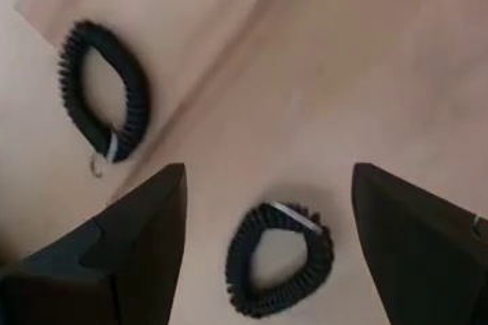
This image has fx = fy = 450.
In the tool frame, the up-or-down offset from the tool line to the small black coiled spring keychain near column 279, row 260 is 6.4 centimetres down.
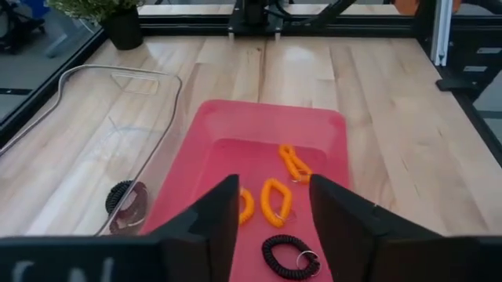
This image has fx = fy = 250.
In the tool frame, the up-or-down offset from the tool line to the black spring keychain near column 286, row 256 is 15.0 centimetres down.
